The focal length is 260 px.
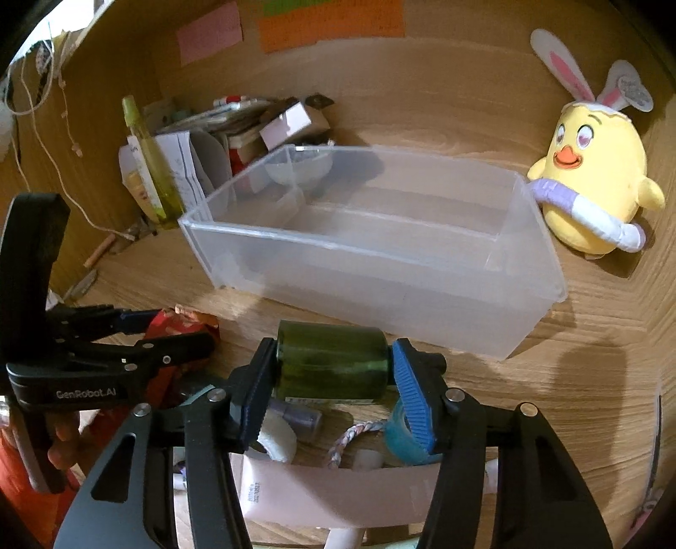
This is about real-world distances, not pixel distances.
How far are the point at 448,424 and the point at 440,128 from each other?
1.157ft

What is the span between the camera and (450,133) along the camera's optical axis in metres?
0.287

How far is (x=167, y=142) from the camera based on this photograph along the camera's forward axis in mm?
254

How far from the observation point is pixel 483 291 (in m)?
0.112

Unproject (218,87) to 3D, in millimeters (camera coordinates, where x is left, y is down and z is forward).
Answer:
(196, -332, 324)

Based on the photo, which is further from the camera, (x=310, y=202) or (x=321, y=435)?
(x=310, y=202)

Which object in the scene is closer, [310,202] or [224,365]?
[224,365]

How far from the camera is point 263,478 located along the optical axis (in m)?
0.085

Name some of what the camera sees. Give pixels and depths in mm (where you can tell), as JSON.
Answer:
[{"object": "dark green bottle", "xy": [332, 365], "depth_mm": 111}, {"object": "red packet", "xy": [185, 325], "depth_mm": 161}, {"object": "wooden tabletop", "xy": [570, 380]}, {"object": "empty clear plastic bin", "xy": [372, 253]}, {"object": "yellow chick plush", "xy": [592, 186]}]

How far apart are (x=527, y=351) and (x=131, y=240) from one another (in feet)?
1.684

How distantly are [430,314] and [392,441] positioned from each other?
0.074 metres

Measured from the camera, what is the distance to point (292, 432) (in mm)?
116

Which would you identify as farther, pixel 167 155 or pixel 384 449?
pixel 167 155

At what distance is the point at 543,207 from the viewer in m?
0.215

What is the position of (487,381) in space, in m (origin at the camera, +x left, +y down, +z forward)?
(-0.100, 0.065, 0.138)

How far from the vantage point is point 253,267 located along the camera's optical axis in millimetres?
185

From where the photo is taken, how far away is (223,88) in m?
0.325

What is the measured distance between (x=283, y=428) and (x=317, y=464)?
3.5 centimetres
